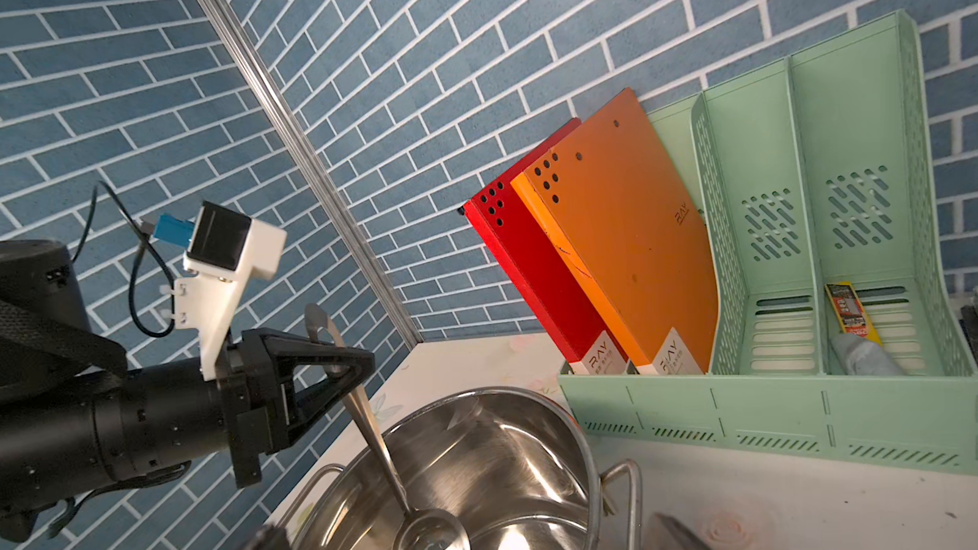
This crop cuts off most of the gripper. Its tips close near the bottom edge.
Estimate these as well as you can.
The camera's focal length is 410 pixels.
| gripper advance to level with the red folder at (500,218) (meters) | 0.346 |
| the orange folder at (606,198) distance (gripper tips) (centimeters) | 37.3 |
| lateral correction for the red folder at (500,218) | right |
